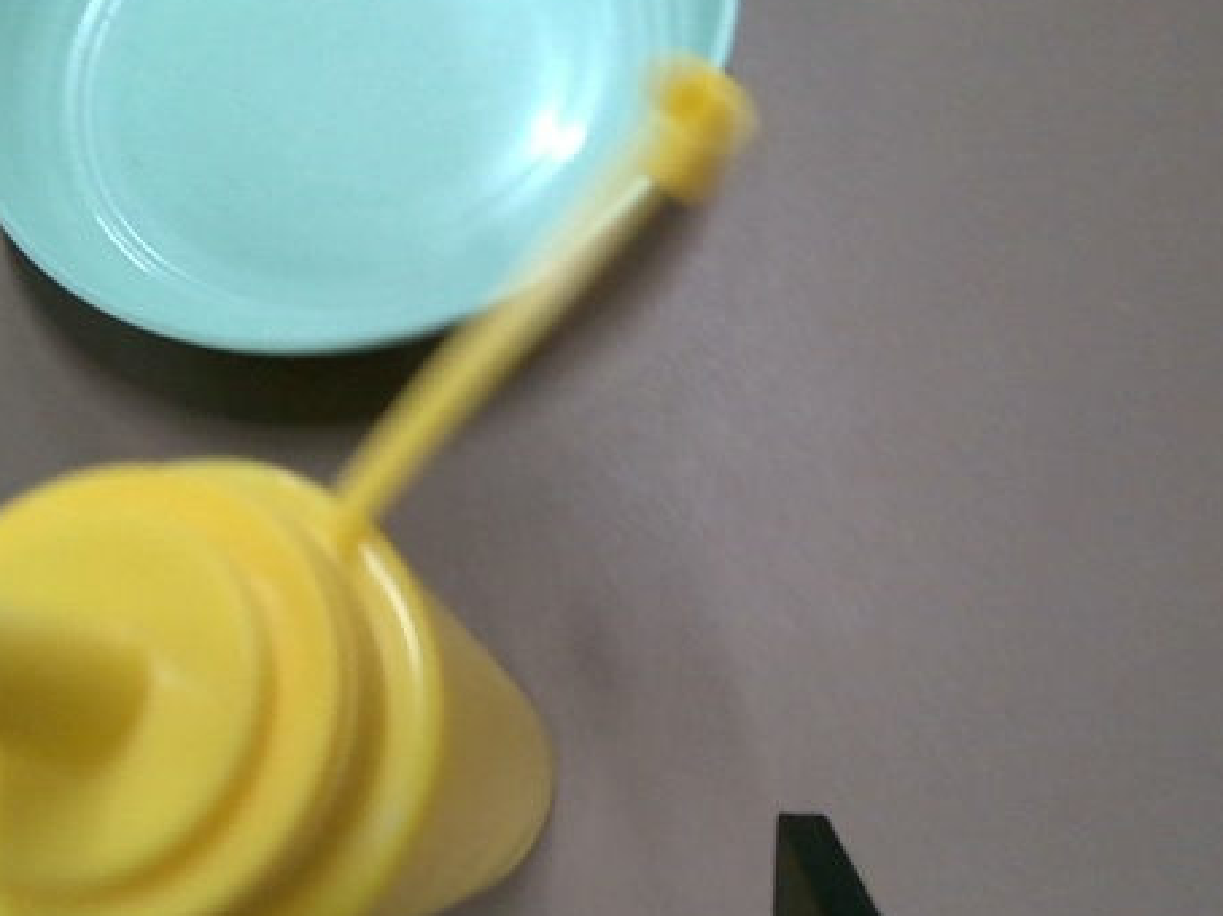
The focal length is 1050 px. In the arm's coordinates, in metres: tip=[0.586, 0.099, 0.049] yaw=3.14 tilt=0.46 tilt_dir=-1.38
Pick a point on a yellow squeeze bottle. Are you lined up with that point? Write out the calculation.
Yellow squeeze bottle: at (203, 726)
Where the gripper would land: (490, 839)
Offset right in the image: about -0.010 m
Offset up in the image: about 0.010 m
Image right, in the arm's axes = (cos(yaw), sin(yaw)) = (cos(3.14), sin(3.14)) = (-1.000, 0.002)
Image up, in the arm's axes = (-sin(yaw), cos(yaw)) = (-0.002, -1.000)
Move = offset right * image right + offset up * image up = -0.010 * (-1.000, 0.002) + 0.010 * (-0.002, -1.000) = (0.010, -0.010) m
New position = tip + move = (0.586, 0.099) + (0.010, -0.010) = (0.596, 0.089) m
Length of the move = sqrt(0.010^2 + (-0.010)^2) = 0.014 m
Lined up (within 0.02 m)? 0.014 < 0.02, so yes
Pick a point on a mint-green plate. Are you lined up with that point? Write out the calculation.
Mint-green plate: at (338, 52)
Where the gripper would land: (490, 839)
Offset right in the image: about -0.051 m
Offset up in the image: about 0.200 m
Image right, in the arm's axes = (cos(yaw), sin(yaw)) = (cos(3.14), sin(3.14)) = (-1.000, 0.002)
Image up, in the arm's axes = (-sin(yaw), cos(yaw)) = (-0.002, -1.000)
Move = offset right * image right + offset up * image up = -0.051 * (-1.000, 0.002) + 0.200 * (-0.002, -1.000) = (0.051, -0.200) m
New position = tip + move = (0.586, 0.099) + (0.051, -0.200) = (0.637, -0.101) m
Length of the move = sqrt(0.051^2 + (-0.200)^2) = 0.206 m
Lined up (within 0.02 m)? 0.206 >= 0.02, so no
